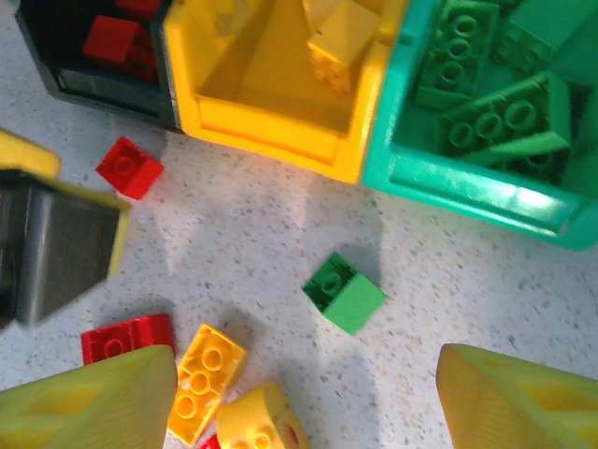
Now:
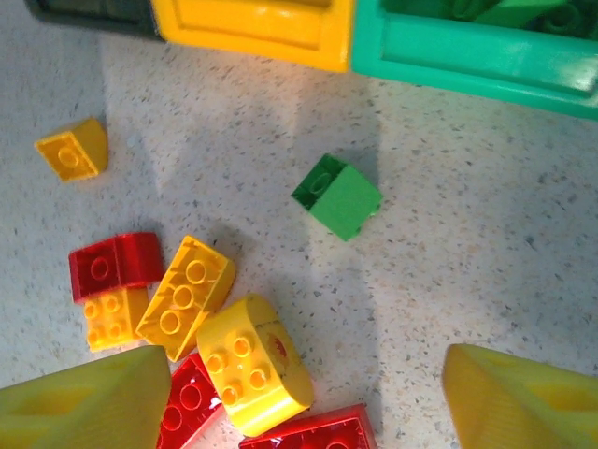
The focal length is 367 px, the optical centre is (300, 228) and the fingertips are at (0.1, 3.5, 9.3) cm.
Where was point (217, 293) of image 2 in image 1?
[232, 380]
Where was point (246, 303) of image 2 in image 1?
[263, 396]
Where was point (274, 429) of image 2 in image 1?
out of view
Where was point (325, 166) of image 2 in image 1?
[335, 266]
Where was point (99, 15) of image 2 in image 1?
[116, 101]
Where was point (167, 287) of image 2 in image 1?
[183, 372]
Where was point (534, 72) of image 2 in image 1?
[517, 206]
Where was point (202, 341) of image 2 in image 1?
[222, 434]
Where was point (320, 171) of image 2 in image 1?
[329, 269]
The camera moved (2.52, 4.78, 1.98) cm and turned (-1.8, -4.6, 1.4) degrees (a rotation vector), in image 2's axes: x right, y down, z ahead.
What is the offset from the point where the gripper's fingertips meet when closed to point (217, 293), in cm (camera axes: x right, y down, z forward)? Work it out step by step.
Same point in image 1: (232, 380)
Lens distortion: small
Without the rotation = (232, 380) rotated by (1.8, 4.6, -1.4) degrees = (266, 366)
Disparity in y = 366 - 293 = 73 px
Pixels from centre = 366 - 228 = 138 px
Depth = (focal length × move down - pixels from centre × move ahead) / disparity = (367 × 4.78 - 138 × 1.98) / 73 = (1754.26 - 273.24) / 73 = 1481.02 / 73 = 20.3 cm
Right of the camera = (x - centre x) × depth / focal length = (217 - 300) × 20.3 / 367 = -4.6 cm
Down from the camera = (y - centre y) × depth / focal length = (293 - 228) × 20.3 / 367 = 3.6 cm
Offset = (right, down, depth) - fingertips = (-4.6, 3.6, 20.3) - (0.1, 3.5, 9.3) = (-4.7, 0.1, 11.0) cm
Between the fingers? no
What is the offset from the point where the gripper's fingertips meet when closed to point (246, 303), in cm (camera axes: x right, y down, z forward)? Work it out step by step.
Same point in image 1: (263, 396)
Lens distortion: small
Without the rotation = (263, 396) rotated by (1.8, 4.6, -1.4) degrees = (297, 382)
Disparity in y = 382 - 303 = 79 px
Pixels from centre = 382 - 228 = 154 px
Depth = (focal length × move down - pixels from centre × move ahead) / disparity = (367 × 4.78 - 154 × 1.98) / 79 = (1754.26 - 304.92) / 79 = 1449.34 / 79 = 18.3 cm
Right of the camera = (x - centre x) × depth / focal length = (246 - 300) × 18.3 / 367 = -2.7 cm
Down from the camera = (y - centre y) × depth / focal length = (303 - 228) × 18.3 / 367 = 3.7 cm
Offset = (right, down, depth) - fingertips = (-2.7, 3.7, 18.3) - (0.1, 3.5, 9.3) = (-2.8, 0.2, 9.0) cm
Between the fingers? no
